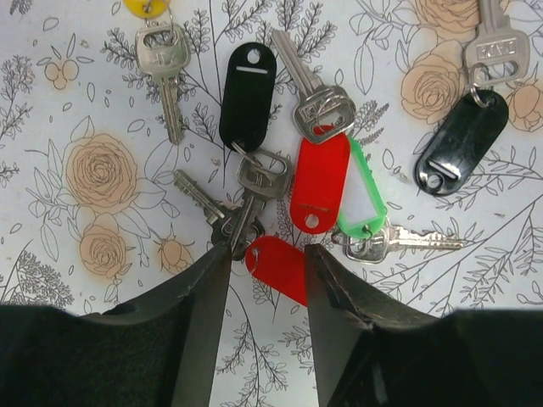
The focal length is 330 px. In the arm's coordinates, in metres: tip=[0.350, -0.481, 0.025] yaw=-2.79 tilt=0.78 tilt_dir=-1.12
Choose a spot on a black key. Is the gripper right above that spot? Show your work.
Black key: pixel (249, 84)
Where the gripper would land: (266, 245)
Error right in the image ≈ -0.007 m
Error up in the image ≈ 0.074 m
Image right, in the arm's axes = (cos(yaw), sin(yaw)) = (cos(-2.79), sin(-2.79)) = (-0.939, -0.344)
Image up, in the arm's axes = (-sin(yaw), cos(yaw)) = (0.344, -0.939)
Move = error right * image right + error up * image up = -0.007 * (-0.939, -0.344) + 0.074 * (0.344, -0.939) = (0.032, -0.067) m
Target = tip + move = (0.350, -0.481) + (0.032, -0.067) = (0.382, -0.548) m
Length of the move = sqrt(0.032^2 + (-0.067)^2) = 0.074 m
Lined up (within 0.02 m)? 0.074 >= 0.02, so no
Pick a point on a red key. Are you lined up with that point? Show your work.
Red key: pixel (323, 163)
Where the gripper would land: (266, 245)
Error right in the image ≈ 0.026 m
Error up in the image ≈ 0.038 m
Image right, in the arm's axes = (cos(yaw), sin(yaw)) = (cos(-2.79), sin(-2.79)) = (-0.939, -0.344)
Image up, in the arm's axes = (-sin(yaw), cos(yaw)) = (0.344, -0.939)
Move = error right * image right + error up * image up = 0.026 * (-0.939, -0.344) + 0.038 * (0.344, -0.939) = (-0.011, -0.045) m
Target = tip + move = (0.350, -0.481) + (-0.011, -0.045) = (0.339, -0.526) m
Length of the move = sqrt((-0.011)^2 + (-0.045)^2) = 0.046 m
Lined up (within 0.02 m)? 0.046 >= 0.02, so no
